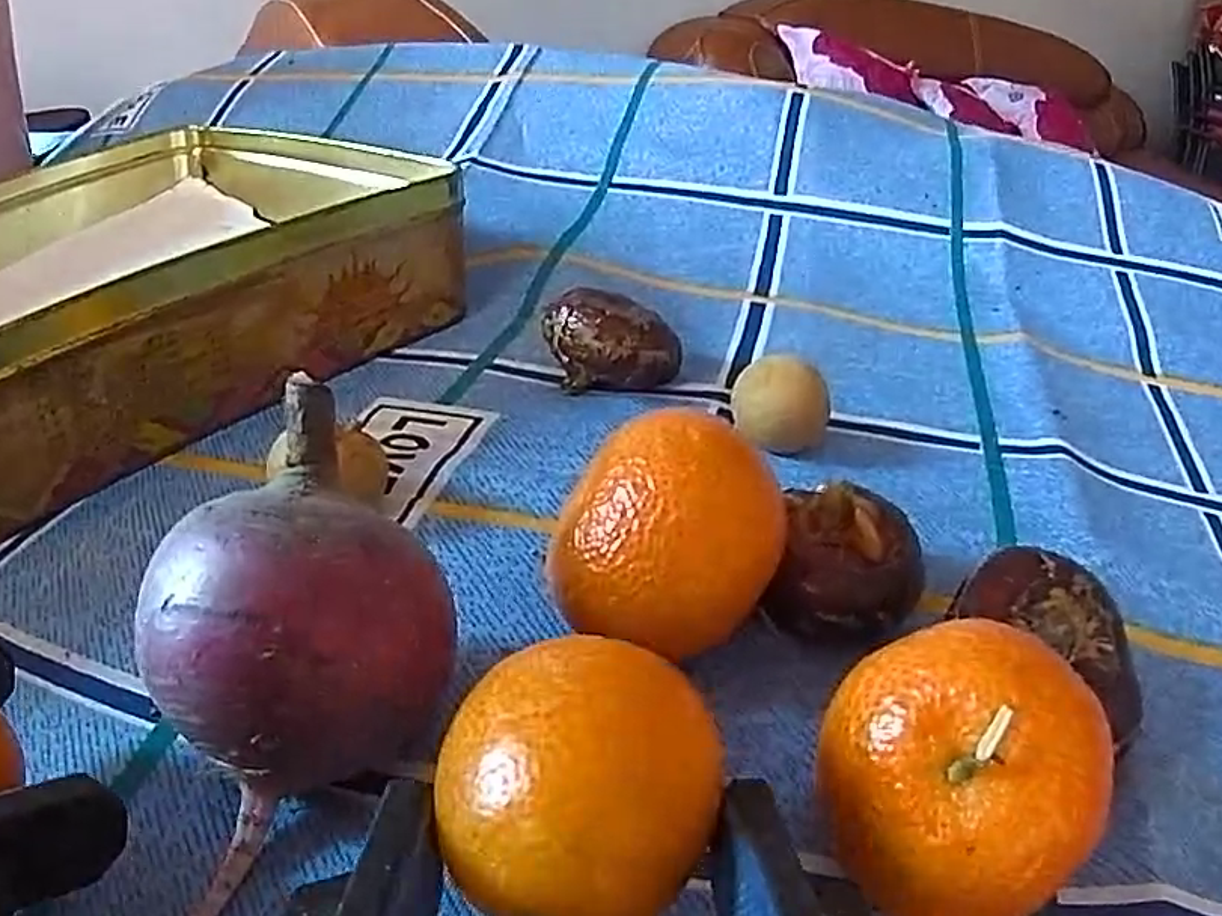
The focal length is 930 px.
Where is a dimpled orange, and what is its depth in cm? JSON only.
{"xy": [579, 788], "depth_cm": 10.2}
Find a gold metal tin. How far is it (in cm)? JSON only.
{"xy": [77, 372], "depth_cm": 20.2}
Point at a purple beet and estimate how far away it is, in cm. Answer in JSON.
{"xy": [297, 645], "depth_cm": 12.4}
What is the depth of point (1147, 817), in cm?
14.3
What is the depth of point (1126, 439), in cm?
26.0
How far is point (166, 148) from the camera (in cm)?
37.1
